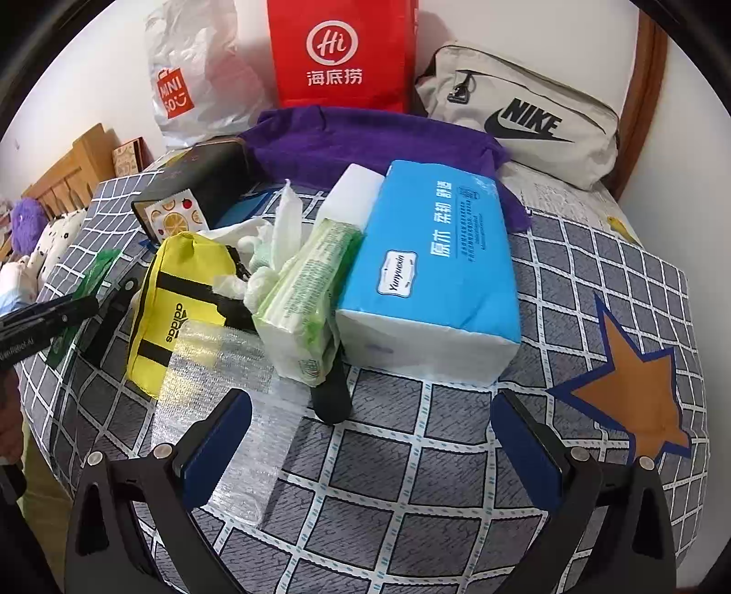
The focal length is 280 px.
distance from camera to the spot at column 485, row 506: 4 in.
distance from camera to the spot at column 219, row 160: 9 in.
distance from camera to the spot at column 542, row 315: 7 in.
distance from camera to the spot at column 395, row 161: 8 in.
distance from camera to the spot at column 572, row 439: 5 in.
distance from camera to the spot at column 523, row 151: 13 in.
